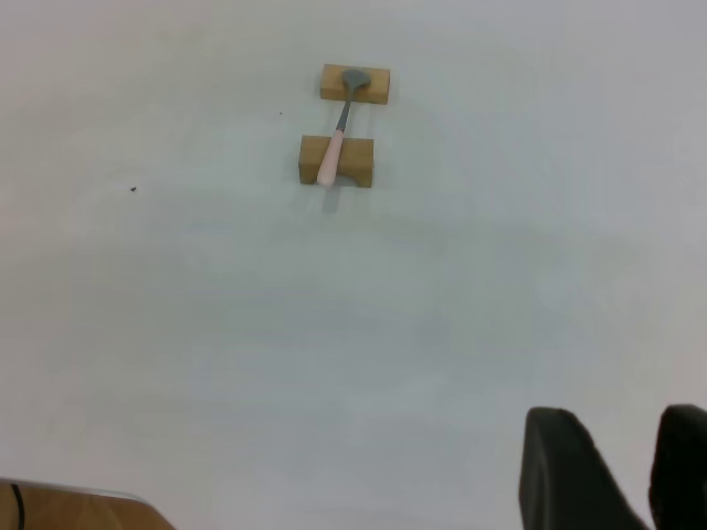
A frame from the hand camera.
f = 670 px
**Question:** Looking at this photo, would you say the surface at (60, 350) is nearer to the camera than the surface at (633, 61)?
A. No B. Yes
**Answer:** B.

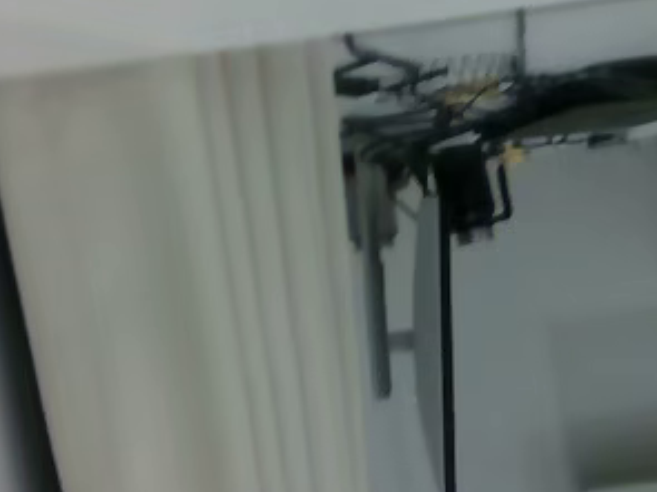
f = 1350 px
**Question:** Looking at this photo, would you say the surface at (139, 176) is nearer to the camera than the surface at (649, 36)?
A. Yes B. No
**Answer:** A.

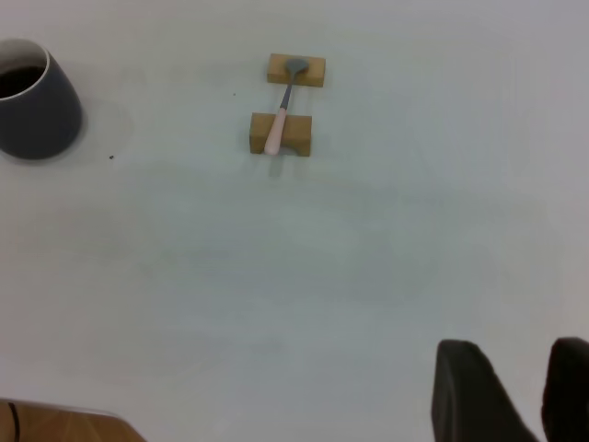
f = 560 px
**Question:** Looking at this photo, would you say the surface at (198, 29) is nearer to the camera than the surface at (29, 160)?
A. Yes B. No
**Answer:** B.

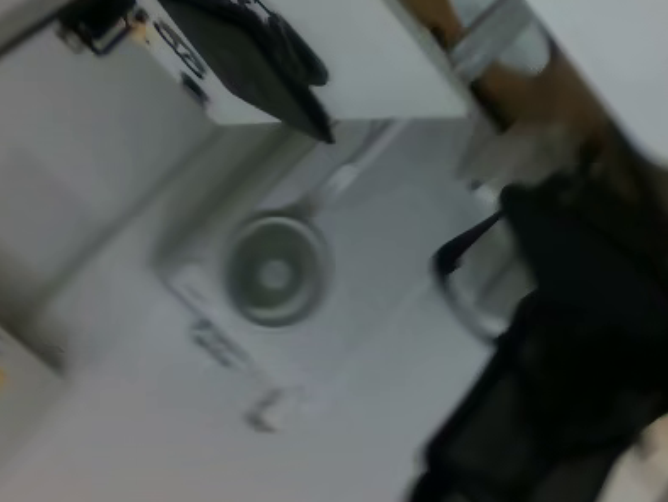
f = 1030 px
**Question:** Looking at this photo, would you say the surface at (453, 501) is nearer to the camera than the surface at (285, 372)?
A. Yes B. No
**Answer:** A.

